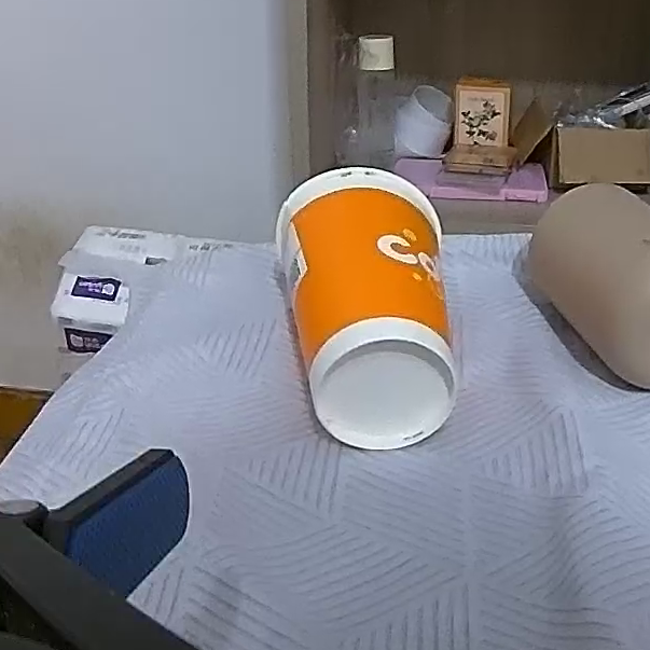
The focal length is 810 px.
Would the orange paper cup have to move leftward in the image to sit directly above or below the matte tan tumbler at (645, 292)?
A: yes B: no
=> B
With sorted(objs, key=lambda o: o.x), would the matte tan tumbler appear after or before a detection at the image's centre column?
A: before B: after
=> B
